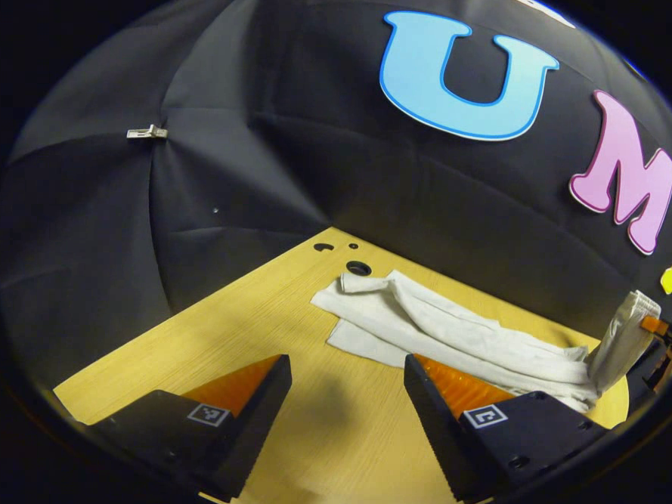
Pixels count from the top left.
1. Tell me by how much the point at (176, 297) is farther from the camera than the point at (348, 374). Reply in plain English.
Seen from the camera, the point at (176, 297) lies further off than the point at (348, 374) by about 0.333 metres.
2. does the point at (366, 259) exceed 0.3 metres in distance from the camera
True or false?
true
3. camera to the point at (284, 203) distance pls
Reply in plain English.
Looking through the camera, the point at (284, 203) is about 0.570 metres away.
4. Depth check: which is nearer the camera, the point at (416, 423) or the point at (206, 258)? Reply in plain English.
Of the point at (206, 258) and the point at (416, 423), the one nearer the lens is the point at (416, 423).
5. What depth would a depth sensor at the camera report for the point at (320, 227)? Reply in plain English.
Measured from the camera, the point at (320, 227) is 0.604 metres away.
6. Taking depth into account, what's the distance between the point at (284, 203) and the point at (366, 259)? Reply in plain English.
Between the point at (284, 203) and the point at (366, 259), the distance is 0.250 metres.
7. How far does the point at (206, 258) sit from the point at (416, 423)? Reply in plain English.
In the real scene, the point at (416, 423) and the point at (206, 258) are separated by 0.622 metres, point to point.
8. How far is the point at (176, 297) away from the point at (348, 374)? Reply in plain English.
The distance separating the point at (176, 297) and the point at (348, 374) is roughly 0.588 metres.
